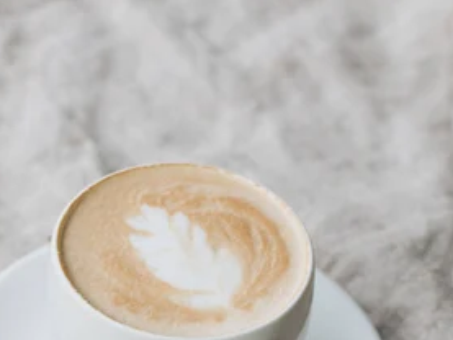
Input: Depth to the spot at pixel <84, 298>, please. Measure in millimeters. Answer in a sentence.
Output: The spot at pixel <84, 298> is at a depth of 534 millimetres.
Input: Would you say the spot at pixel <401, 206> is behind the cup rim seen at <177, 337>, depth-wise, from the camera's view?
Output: Yes.
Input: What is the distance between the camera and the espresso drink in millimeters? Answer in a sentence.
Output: The depth of the espresso drink is 551 millimetres.
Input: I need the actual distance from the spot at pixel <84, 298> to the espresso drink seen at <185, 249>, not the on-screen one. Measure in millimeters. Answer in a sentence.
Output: The vector from the spot at pixel <84, 298> to the espresso drink seen at <185, 249> has a length of 41 millimetres.
